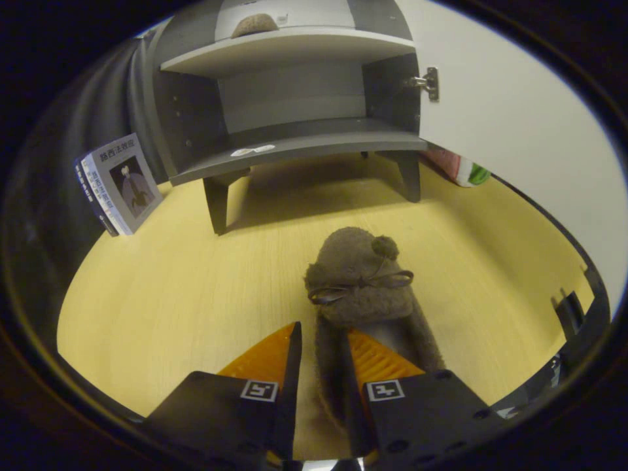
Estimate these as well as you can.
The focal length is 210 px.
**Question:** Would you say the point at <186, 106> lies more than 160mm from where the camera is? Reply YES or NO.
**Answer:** YES

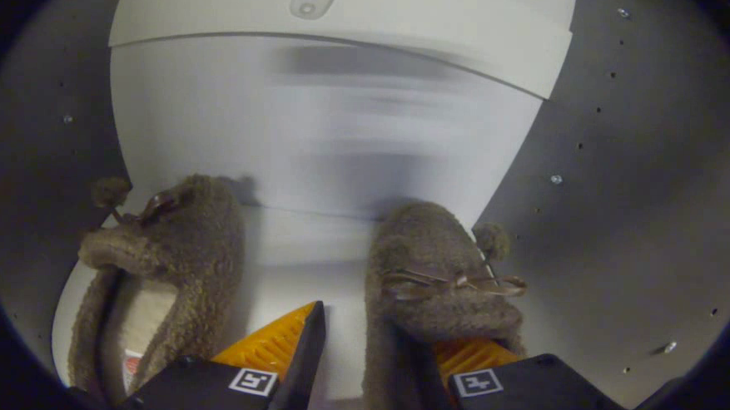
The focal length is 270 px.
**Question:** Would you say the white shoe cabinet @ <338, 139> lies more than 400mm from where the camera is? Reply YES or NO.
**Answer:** NO

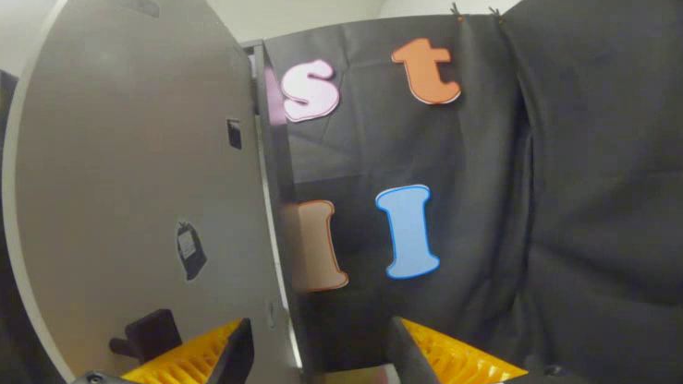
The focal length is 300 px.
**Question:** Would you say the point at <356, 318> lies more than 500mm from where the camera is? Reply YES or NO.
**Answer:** YES

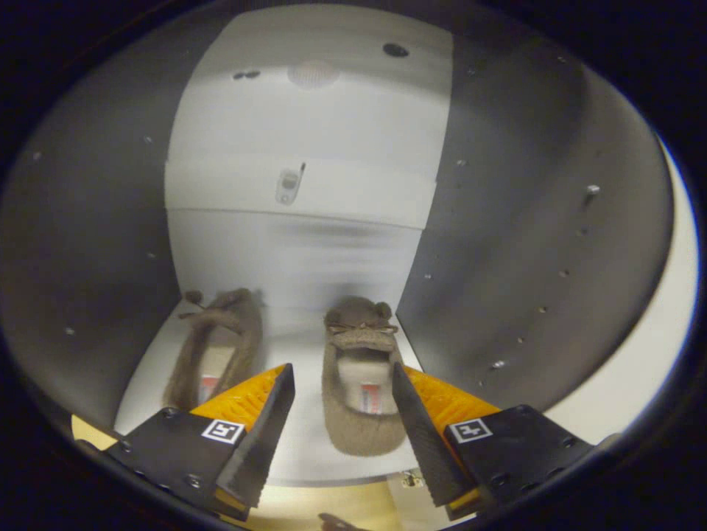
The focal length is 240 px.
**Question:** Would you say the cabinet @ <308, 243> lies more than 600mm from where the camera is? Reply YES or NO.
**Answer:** NO

